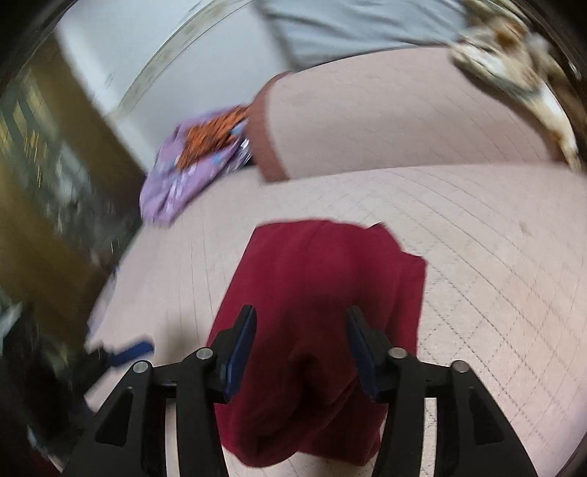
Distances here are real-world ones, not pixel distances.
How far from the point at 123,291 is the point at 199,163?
41.4cm

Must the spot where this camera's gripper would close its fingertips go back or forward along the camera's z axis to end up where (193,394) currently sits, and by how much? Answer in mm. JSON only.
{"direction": "back", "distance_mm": 76}

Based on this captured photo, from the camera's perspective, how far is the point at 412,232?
25.7cm

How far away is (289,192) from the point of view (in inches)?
17.24

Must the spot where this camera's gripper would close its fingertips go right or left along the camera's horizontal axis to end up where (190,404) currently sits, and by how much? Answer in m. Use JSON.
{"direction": "left", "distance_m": 0.033}

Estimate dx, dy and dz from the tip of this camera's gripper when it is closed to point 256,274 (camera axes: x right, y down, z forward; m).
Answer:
(-0.048, -0.009, 0.118)

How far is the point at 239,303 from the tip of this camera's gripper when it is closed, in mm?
122

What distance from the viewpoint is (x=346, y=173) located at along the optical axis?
1.351ft

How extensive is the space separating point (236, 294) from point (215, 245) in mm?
199

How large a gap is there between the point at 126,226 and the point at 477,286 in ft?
4.155

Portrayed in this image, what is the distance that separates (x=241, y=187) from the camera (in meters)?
0.521

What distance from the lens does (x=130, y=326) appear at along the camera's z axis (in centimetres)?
36.8

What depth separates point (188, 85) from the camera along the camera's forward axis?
0.606 meters

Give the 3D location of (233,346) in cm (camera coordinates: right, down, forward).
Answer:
(-2.6, 3.8, 8.0)

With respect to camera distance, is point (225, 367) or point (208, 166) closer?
point (225, 367)

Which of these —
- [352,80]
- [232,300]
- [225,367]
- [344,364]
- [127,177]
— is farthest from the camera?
[127,177]

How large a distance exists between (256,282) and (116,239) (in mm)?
1034

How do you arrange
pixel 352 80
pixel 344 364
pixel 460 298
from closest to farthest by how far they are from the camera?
pixel 344 364 < pixel 460 298 < pixel 352 80

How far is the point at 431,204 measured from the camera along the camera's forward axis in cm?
27.1

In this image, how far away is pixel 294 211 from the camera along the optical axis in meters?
0.382

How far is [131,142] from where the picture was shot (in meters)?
0.829

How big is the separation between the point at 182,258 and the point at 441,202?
483 millimetres

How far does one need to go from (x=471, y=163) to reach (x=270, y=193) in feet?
1.354

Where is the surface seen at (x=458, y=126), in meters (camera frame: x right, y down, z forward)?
(0.275, -0.212, 0.270)

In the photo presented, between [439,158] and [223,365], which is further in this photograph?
[439,158]

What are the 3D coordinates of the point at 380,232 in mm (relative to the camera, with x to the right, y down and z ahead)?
(88, -18, 227)

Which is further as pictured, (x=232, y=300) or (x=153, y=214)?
(x=153, y=214)
